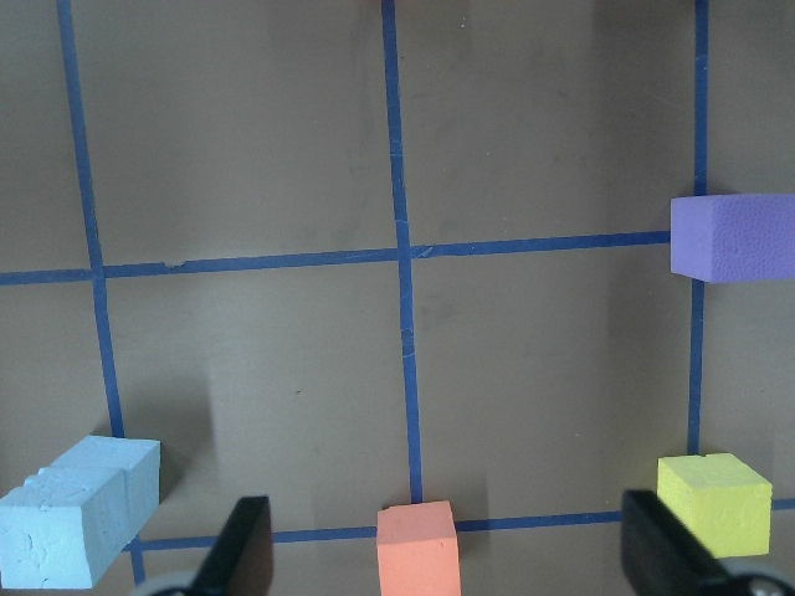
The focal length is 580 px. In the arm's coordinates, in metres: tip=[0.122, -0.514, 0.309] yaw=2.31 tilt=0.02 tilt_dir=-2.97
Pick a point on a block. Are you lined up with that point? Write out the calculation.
Block: at (415, 539)
Spot straight below the gripper: (411, 332)
Gap right in the picture ≈ -0.001 m
Gap up in the picture ≈ -0.154 m
Picture right, in the arm's axes = (cos(yaw), sin(yaw)) = (cos(2.31), sin(2.31)) = (-0.674, 0.739)
Picture up, in the arm's axes = (-sin(yaw), cos(yaw)) = (-0.739, -0.674)
Move = gap right × picture right + gap up × picture up = -0.001 × (-0.674, 0.739) + (-0.154) × (-0.739, -0.674) = (0.114, 0.103) m
Goal = tip + move = (0.122, -0.514) + (0.114, 0.103) = (0.236, -0.411) m
Length of the move = √(0.114² + 0.103²) = 0.154 m
Lined up (within 0.02 m)? 0.154 ≥ 0.02, so no
